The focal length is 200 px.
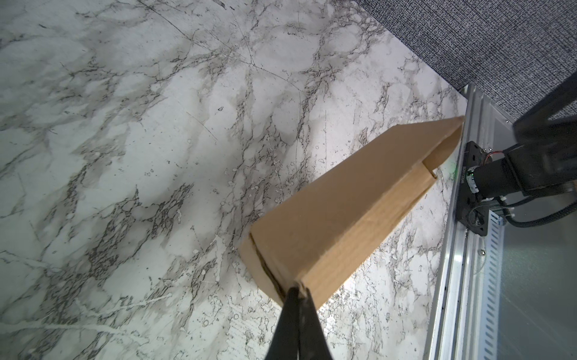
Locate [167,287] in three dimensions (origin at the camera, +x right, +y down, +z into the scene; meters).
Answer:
(-0.130, 0.100, 0.206)

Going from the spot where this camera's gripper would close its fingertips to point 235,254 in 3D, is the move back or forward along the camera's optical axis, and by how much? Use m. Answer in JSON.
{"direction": "forward", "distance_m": 0.140}

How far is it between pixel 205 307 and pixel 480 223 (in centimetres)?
46.4

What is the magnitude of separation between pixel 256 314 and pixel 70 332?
0.161 metres

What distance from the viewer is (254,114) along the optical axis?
11.73 inches

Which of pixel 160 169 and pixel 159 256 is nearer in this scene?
pixel 159 256

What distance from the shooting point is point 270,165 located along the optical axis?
0.283 metres

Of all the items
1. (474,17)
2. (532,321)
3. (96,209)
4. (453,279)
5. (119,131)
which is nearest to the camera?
(96,209)

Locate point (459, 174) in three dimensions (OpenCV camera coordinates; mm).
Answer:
(333, -17, 409)

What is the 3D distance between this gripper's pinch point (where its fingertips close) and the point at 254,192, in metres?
0.181

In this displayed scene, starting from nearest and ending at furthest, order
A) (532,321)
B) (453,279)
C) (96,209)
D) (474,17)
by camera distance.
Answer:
(96,209) → (453,279) → (532,321) → (474,17)

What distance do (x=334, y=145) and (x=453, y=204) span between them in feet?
0.842

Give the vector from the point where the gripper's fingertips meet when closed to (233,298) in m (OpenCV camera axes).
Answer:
(-0.068, 0.068, 0.126)

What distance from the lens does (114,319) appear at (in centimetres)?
18.6

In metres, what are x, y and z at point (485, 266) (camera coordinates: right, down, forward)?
(0.340, 0.140, 0.361)

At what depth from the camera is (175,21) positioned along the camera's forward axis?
29.9 centimetres

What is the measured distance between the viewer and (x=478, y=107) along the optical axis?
1.701ft

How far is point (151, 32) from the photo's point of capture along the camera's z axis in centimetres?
28.1

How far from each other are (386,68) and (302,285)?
49.4cm

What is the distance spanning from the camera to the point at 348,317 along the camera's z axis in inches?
10.13

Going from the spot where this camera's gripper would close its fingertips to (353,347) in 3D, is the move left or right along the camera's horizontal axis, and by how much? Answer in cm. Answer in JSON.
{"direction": "right", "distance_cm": 7.1}

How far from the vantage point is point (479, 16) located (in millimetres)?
454

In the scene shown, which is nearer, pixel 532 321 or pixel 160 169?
pixel 160 169

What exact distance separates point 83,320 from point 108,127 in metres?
0.183

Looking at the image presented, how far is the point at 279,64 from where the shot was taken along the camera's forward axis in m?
0.342

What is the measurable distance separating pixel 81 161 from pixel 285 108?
0.252m

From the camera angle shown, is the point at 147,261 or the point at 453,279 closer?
the point at 147,261
